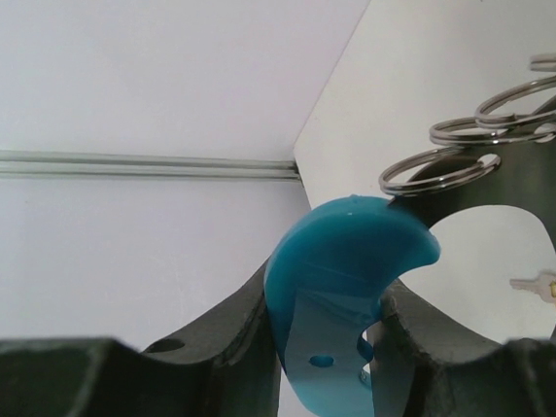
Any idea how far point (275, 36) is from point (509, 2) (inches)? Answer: About 12.6 inches, straight-line.
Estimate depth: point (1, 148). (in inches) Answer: Around 26.6 inches.
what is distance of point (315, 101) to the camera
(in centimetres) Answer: Point (315, 101) sits about 72.2 centimetres away.
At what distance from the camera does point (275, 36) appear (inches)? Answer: 23.6 inches or so.
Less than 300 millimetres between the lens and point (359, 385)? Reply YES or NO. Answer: YES
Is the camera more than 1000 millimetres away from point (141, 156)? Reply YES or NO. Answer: NO
